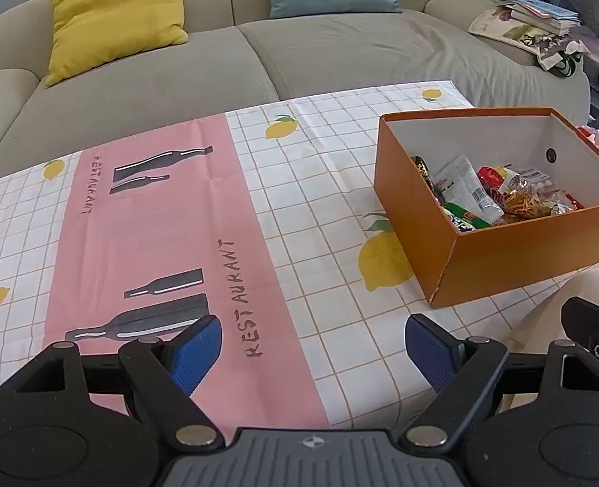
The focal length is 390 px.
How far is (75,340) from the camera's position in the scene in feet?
1.269

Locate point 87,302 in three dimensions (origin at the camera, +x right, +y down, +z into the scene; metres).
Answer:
(-0.258, 0.074, 0.425)

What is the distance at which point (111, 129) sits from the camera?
0.713 metres

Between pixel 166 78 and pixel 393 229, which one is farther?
pixel 166 78

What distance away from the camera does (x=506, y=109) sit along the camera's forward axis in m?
0.473

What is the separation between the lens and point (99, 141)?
27.45 inches

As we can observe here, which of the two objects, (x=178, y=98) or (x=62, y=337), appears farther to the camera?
(x=178, y=98)

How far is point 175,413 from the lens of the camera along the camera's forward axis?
0.221ft

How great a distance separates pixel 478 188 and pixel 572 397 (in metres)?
0.438

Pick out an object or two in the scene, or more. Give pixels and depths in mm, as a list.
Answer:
- orange cardboard box [537,244]: 351 mm
- beige sofa [258,51]: 966 mm

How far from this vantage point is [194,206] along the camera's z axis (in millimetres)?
531

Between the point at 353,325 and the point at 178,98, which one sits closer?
the point at 353,325

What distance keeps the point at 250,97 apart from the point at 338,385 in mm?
624

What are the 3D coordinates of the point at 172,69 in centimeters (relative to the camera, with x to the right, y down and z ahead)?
(-31.4, -42.2, 86.2)

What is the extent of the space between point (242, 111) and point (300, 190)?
0.873ft

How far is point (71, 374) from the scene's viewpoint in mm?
74

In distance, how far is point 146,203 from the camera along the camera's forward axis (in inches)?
21.37

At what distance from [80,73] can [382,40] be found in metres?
0.857
